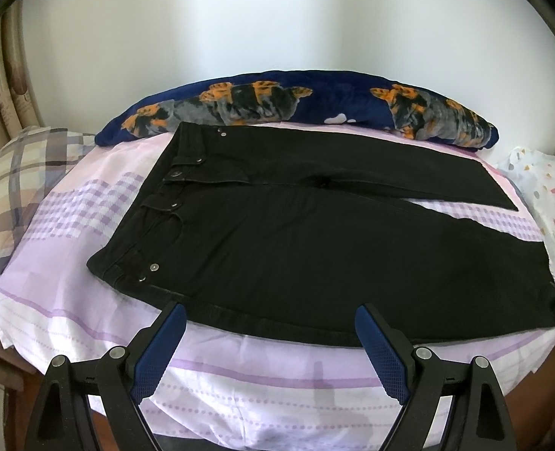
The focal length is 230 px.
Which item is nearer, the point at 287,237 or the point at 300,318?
the point at 300,318

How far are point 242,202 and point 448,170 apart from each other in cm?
43.3

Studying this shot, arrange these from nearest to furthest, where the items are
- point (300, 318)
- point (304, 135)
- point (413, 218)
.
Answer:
point (300, 318), point (413, 218), point (304, 135)

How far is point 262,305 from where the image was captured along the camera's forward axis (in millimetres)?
200

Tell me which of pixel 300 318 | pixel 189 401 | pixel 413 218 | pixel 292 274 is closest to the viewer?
pixel 189 401

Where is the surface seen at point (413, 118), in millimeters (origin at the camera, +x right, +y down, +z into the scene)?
(320, -256, 440)

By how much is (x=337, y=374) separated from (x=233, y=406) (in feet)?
0.292

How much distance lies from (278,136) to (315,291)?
314 mm

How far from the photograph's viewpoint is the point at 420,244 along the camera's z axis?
0.829 feet

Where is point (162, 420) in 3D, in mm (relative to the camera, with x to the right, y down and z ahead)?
(-93, 158, 122)

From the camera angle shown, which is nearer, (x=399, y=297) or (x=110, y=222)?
(x=399, y=297)

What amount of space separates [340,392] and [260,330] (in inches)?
3.52

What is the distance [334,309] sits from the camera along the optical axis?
0.654 ft

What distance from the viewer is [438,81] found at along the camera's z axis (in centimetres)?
46.0

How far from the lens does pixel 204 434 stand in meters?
0.118

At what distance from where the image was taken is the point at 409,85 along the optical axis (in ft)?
1.387

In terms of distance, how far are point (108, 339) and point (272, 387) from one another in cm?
16.4

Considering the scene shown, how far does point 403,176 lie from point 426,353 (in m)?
0.357

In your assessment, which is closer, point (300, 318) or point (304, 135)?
point (300, 318)

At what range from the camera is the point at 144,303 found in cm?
19.8

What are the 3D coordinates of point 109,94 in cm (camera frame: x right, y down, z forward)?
(-52.8, -43.3, 51.4)

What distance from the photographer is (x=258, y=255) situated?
236 millimetres

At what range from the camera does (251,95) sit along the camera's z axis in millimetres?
433
